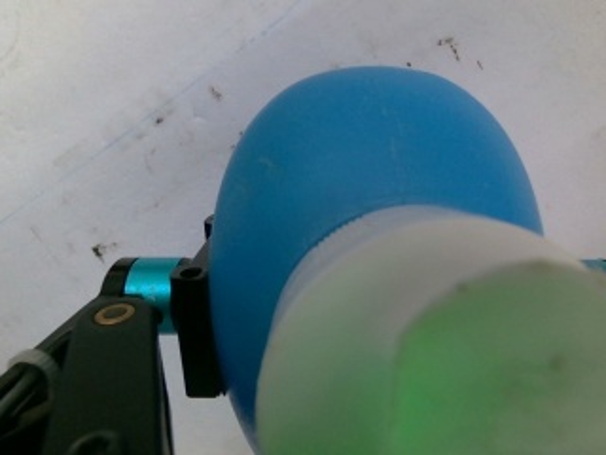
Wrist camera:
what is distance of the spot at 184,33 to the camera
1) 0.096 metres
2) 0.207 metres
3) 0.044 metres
2
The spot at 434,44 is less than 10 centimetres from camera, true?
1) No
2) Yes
1
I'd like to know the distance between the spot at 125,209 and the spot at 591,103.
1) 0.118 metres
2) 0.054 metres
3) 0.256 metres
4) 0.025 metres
3
